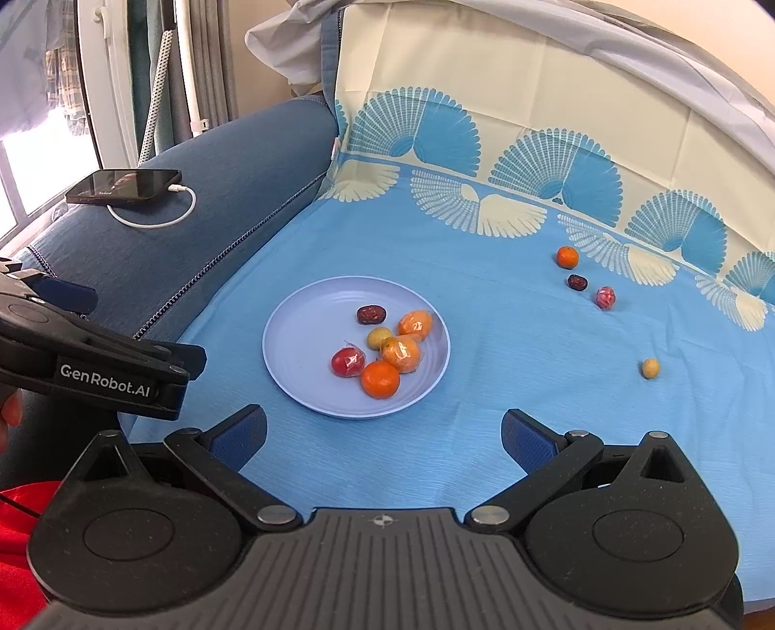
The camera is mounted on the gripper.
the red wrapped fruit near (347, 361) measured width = 1.4 inches
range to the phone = 13.1 inches
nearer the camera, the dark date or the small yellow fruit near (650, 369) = The small yellow fruit
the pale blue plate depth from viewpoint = 15.6 inches
